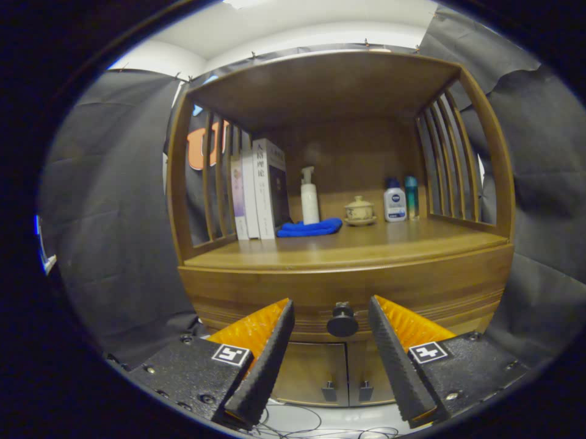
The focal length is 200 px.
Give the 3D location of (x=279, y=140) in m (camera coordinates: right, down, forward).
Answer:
(-0.054, -0.290, 0.589)

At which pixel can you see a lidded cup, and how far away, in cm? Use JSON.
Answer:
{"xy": [359, 210], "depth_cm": 47.4}

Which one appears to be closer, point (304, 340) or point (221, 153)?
point (304, 340)

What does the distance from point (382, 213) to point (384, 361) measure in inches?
20.68

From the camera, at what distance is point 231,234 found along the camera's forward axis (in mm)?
464

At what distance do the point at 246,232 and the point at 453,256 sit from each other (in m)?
0.43

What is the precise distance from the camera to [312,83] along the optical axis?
1.057ft

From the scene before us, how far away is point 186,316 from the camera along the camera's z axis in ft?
2.92

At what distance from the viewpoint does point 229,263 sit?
27.9cm

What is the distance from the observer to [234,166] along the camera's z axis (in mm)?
462

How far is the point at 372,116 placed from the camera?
0.48 m

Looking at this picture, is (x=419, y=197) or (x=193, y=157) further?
(x=193, y=157)

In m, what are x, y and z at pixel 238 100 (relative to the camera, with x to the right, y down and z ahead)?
(-0.148, -0.318, 0.370)

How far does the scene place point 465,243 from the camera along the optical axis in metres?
0.20

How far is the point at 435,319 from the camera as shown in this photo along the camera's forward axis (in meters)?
0.19

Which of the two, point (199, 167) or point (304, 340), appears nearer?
point (304, 340)

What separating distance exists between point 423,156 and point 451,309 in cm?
49.1

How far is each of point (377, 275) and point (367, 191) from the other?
1.283 ft
